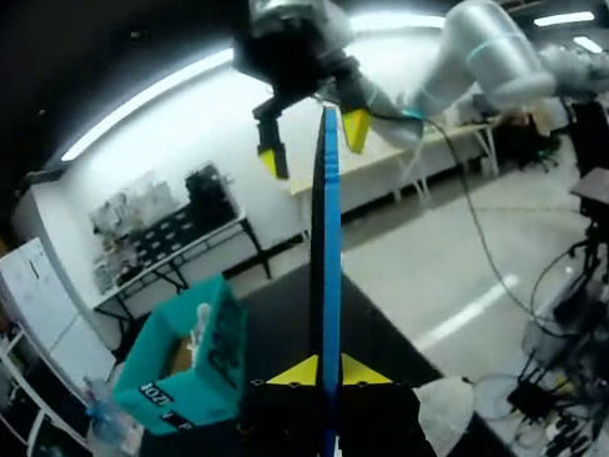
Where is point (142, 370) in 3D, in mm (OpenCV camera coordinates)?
(-452, 361, 539)

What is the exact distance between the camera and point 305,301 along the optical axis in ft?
2.419

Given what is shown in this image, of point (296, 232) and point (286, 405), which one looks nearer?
point (286, 405)

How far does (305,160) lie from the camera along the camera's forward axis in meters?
3.071

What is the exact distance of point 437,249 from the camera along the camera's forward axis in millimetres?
2031

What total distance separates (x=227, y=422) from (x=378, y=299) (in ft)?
5.083

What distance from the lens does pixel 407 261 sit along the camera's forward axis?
206.7 cm

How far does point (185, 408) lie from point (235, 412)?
107 mm

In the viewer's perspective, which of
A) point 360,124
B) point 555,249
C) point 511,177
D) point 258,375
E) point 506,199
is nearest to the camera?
point 360,124

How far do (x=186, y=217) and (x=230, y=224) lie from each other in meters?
0.498

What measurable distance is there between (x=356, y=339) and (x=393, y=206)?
3.019 m

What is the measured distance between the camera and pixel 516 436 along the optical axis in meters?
0.472

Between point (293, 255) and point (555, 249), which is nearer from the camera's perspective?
point (555, 249)

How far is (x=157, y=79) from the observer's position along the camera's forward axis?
2121 millimetres

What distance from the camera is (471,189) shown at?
287.3 cm

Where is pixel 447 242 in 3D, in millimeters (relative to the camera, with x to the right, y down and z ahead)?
(1232, 103, 2046)

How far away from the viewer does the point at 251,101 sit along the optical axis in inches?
109.71

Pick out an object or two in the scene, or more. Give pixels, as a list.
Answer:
- insole [328, 264]
